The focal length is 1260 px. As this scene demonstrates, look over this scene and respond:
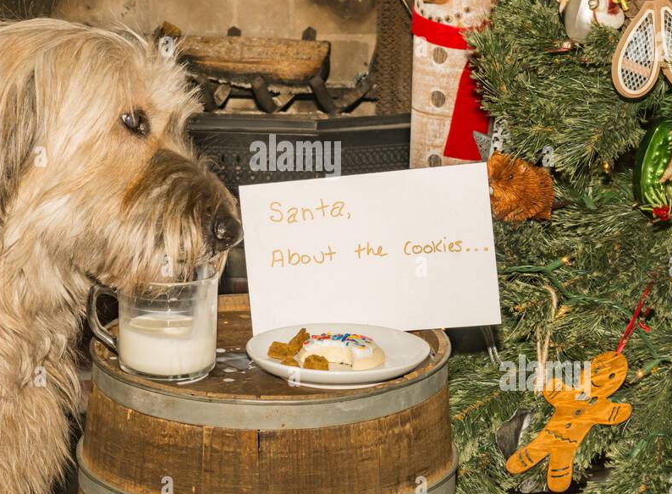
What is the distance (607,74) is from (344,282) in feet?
2.69

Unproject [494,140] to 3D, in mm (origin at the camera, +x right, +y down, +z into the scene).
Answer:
(385, -258, 3069)

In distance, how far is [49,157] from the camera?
2201 mm

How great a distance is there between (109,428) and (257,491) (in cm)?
30

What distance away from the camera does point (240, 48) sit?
5.44 meters

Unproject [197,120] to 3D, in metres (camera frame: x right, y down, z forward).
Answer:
(-0.54, -0.49, 4.87)

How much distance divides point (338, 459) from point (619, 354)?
3.44 feet

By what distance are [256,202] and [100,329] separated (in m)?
0.38

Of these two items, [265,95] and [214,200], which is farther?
[265,95]

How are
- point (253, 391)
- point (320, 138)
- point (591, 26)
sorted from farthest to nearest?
point (320, 138) > point (591, 26) > point (253, 391)

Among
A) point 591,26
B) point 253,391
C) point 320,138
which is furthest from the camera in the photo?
point 320,138

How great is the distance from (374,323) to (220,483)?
1.72 ft

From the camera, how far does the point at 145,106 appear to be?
227cm

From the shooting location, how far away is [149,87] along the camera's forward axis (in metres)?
2.29

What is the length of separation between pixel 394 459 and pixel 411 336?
0.31 metres

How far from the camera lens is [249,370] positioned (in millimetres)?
2255

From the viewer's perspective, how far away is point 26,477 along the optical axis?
2468 mm

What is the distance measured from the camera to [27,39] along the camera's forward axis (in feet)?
7.30

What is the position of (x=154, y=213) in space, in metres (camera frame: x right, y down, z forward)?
(-0.31, -0.06, 2.18)

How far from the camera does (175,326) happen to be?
2.16m

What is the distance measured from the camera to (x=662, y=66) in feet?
8.79

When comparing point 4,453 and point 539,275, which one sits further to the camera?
point 539,275

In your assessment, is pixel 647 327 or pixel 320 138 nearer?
pixel 647 327
